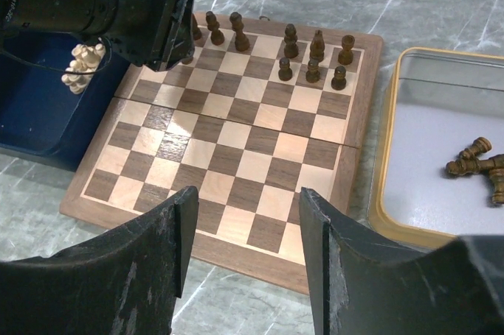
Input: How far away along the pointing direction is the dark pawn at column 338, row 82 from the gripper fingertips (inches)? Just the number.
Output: 7.7
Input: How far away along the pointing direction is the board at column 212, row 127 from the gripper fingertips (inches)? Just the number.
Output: 6.5
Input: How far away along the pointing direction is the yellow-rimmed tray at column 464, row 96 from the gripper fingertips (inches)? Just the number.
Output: 7.6
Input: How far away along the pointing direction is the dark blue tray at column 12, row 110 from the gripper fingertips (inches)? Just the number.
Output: 9.4
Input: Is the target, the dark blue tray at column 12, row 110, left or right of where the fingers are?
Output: left
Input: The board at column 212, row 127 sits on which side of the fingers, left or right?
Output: left
